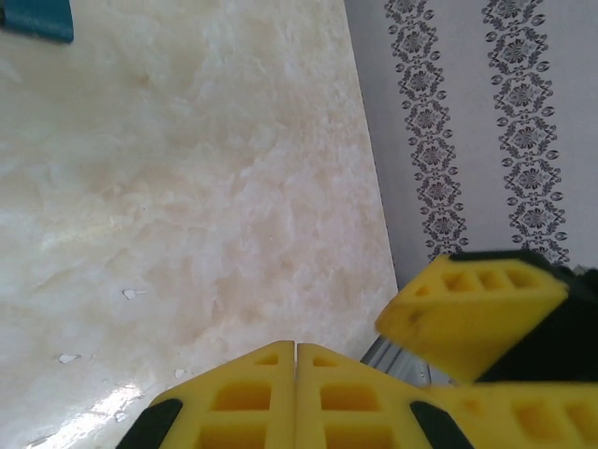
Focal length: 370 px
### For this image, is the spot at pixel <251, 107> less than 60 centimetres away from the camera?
yes

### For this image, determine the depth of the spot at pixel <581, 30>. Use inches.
Close to 18.1 inches.

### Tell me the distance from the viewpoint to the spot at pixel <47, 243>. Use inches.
Approximately 8.3 inches.

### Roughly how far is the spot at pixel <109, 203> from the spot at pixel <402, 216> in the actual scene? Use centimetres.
Estimated: 52.1 centimetres.

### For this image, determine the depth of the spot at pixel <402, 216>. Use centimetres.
65.6 centimetres.

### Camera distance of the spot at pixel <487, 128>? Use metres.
Roughly 0.547 metres.

